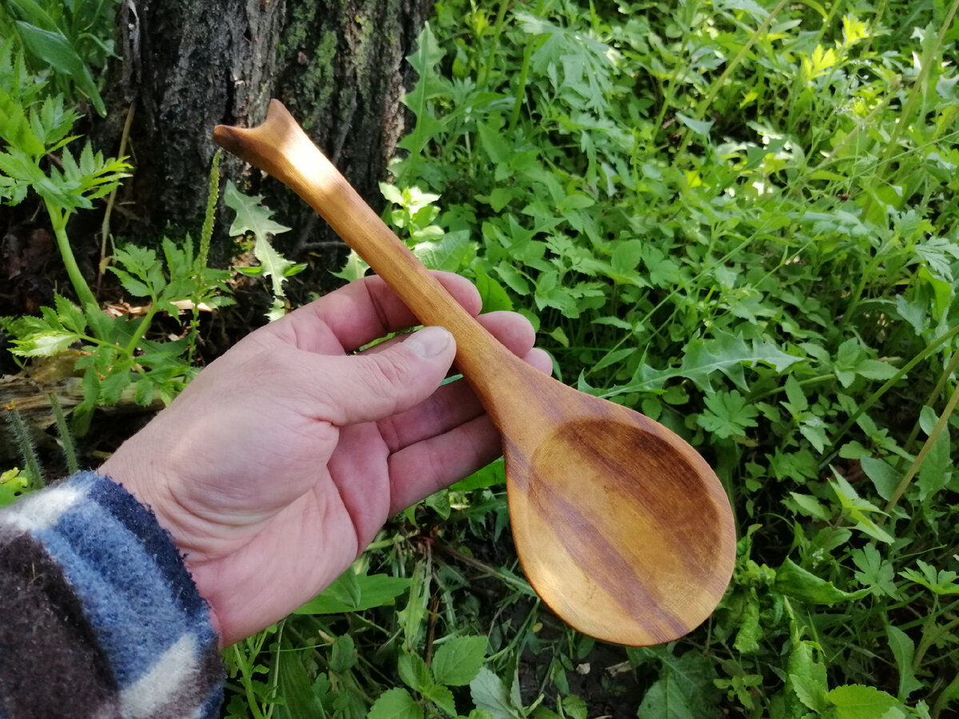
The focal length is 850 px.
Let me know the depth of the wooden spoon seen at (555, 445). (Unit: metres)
0.305 m
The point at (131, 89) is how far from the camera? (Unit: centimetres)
34.5 cm
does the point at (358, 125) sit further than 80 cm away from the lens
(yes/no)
no
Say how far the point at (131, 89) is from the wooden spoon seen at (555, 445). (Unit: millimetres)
223 mm
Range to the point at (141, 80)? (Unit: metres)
0.343 m
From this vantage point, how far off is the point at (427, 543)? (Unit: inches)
13.3 in
